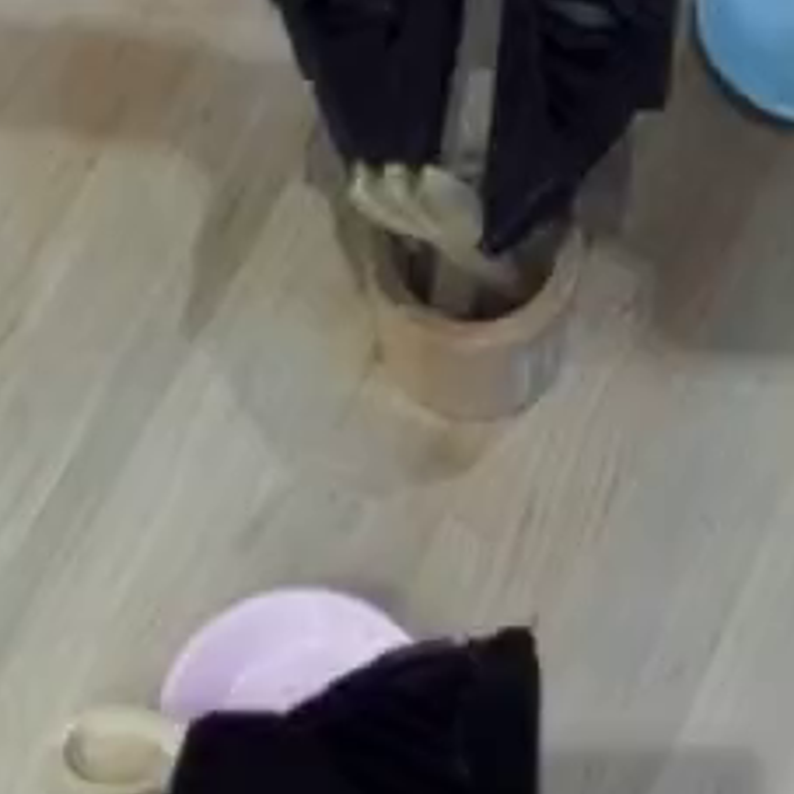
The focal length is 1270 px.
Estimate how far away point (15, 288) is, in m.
0.39
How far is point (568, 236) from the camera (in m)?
0.34
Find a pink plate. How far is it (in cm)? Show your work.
Pixel: (292, 638)
Endpoints: (161, 706), (365, 605)
Size in the image = √((365 - 161)² + (706 - 605)²) = 228 px
Real size ≈ 6.2 cm
Distance from the camera = focal length × real size / size in the image = 1270 × 6.2 / 228 = 34.5 cm
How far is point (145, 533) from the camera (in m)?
0.37
